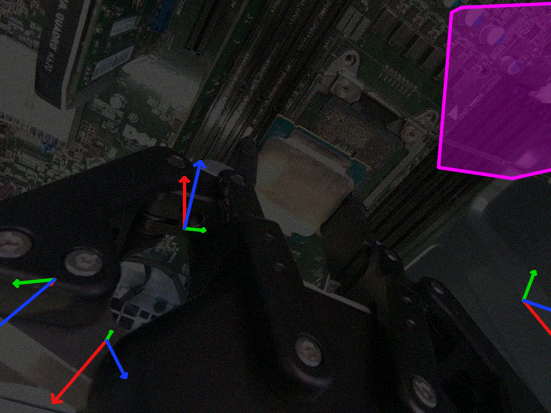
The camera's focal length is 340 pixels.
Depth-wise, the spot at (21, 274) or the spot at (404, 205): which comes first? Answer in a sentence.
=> Between the spot at (404, 205) and the spot at (21, 274), the nearer to the camera turns out to be the spot at (21, 274).
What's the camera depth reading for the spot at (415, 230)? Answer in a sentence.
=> The depth at the spot at (415, 230) is 22.9 centimetres.
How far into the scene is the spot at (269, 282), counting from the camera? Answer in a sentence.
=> The spot at (269, 282) sits 7.2 centimetres from the camera.
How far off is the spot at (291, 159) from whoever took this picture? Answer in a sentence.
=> The distance between the camera and the spot at (291, 159) comes out to 13.7 centimetres.
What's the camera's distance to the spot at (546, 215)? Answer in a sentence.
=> The depth at the spot at (546, 215) is 17.5 centimetres.
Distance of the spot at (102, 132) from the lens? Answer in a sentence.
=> Along the camera's viewing axis, the spot at (102, 132) is 19.3 centimetres out.
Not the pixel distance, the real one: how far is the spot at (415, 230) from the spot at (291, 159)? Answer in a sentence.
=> Going straight from the spot at (415, 230) to the spot at (291, 159) covers 13.2 centimetres.
